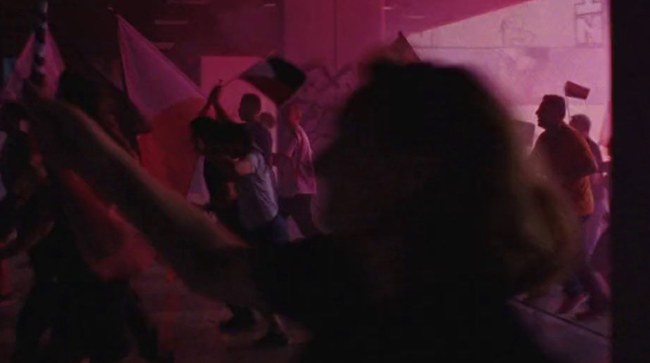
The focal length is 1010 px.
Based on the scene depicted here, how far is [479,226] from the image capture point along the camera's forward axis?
1.56 metres

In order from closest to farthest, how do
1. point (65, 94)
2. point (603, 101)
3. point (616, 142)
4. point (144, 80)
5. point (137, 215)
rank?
point (137, 215) → point (65, 94) → point (616, 142) → point (144, 80) → point (603, 101)

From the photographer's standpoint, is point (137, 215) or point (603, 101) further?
point (603, 101)

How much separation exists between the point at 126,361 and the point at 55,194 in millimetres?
949

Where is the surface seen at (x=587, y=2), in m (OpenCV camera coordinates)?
(11.78, -8.05, 44.67)

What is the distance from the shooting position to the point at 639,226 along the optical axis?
521cm

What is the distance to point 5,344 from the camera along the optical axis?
860cm

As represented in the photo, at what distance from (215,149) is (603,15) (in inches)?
1462

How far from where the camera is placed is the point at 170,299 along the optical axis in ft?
36.8

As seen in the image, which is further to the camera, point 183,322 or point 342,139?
point 183,322

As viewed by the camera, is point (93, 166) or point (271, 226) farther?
point (271, 226)

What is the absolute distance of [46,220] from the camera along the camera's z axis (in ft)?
18.2

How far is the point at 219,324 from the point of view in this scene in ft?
30.6

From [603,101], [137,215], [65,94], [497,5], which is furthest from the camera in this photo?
[603,101]

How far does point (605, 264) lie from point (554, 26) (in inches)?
1419

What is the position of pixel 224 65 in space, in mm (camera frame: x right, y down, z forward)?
(-2240, -2589, 22528)

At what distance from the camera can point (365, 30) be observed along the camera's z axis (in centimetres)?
1686

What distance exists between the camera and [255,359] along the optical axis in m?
8.09

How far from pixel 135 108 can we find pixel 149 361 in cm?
240

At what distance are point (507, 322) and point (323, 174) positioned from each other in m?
0.38

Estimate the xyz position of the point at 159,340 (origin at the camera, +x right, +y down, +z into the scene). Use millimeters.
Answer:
(-1388, 1337, 8610)

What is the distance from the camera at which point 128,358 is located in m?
5.35

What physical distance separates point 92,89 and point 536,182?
3066 millimetres
